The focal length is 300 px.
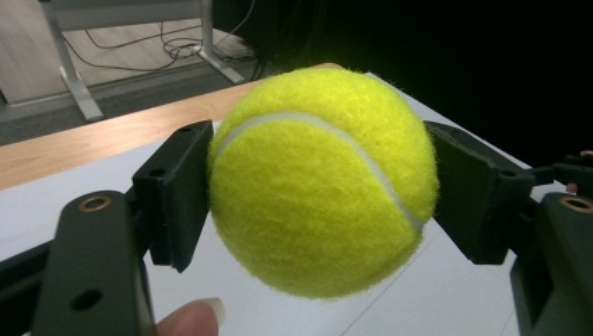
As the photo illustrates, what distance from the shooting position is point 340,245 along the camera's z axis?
79mm

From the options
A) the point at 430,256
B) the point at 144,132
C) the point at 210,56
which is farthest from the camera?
the point at 210,56

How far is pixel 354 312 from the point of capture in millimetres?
263

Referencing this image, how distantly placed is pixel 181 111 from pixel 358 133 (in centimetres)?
44.3

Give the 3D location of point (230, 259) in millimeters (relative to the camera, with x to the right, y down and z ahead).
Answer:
(-61, 84, 278)

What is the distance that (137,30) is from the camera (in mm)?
2126

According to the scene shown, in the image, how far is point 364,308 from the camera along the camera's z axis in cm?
26.7

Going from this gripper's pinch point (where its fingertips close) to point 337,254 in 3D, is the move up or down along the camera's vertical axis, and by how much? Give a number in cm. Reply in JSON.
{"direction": "down", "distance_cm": 2.7}

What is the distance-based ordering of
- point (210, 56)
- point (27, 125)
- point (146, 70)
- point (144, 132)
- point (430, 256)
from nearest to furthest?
point (430, 256) → point (144, 132) → point (27, 125) → point (146, 70) → point (210, 56)

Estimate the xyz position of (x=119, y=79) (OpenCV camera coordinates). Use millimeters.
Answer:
(-974, -491, 1662)

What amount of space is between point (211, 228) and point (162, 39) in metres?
2.189

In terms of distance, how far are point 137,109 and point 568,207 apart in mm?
1689

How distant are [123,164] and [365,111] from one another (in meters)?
0.339

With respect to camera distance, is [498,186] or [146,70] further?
[146,70]

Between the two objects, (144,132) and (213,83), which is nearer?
(144,132)

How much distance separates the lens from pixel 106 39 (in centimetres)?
194.6

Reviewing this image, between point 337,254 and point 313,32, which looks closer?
point 337,254

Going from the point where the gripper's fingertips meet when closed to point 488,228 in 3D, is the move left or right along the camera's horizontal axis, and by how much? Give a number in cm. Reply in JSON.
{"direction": "right", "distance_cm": 4.7}

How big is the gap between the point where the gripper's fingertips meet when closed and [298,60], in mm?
1575

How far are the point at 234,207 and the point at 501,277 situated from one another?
344mm

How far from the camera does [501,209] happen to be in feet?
0.256

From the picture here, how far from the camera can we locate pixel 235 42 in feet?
7.352

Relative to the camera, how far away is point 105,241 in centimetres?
6.1

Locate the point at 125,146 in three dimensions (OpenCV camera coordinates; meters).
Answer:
(-0.224, -0.029, 0.395)

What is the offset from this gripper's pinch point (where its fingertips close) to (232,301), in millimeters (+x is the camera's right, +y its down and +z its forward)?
(-57, 116, 144)

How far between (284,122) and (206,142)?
0.116ft

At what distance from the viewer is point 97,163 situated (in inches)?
13.31
